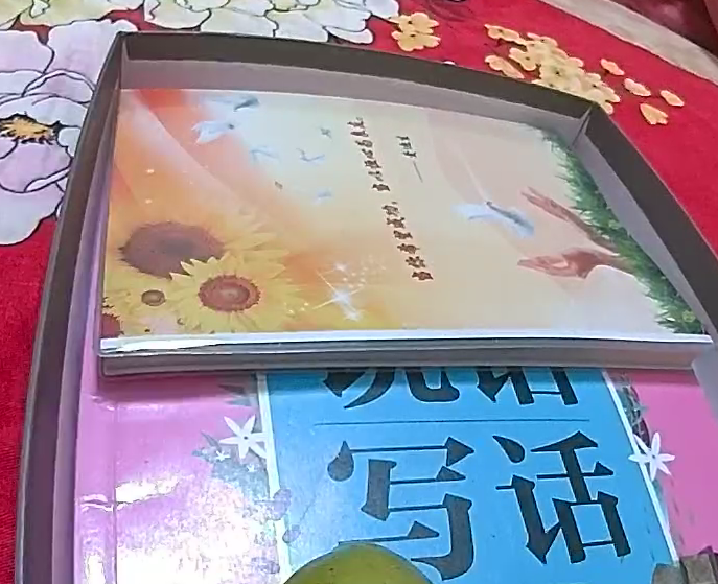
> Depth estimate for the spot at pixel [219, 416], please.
Depth: 6 in.
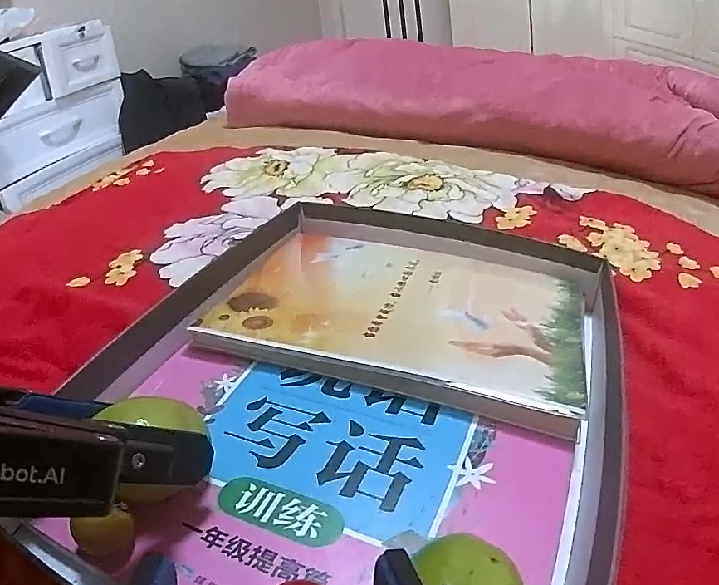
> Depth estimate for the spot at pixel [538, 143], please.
Depth: 25 in.
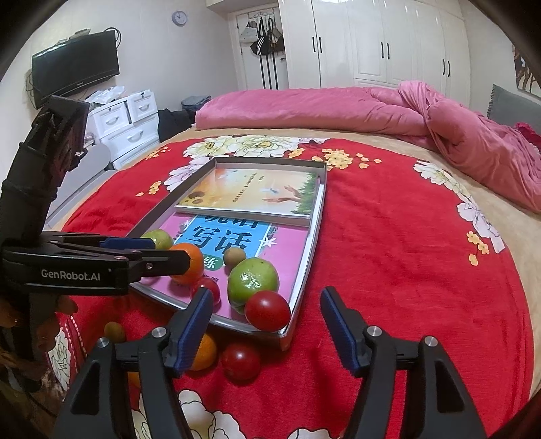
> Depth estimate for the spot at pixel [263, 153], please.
Depth: 17 in.
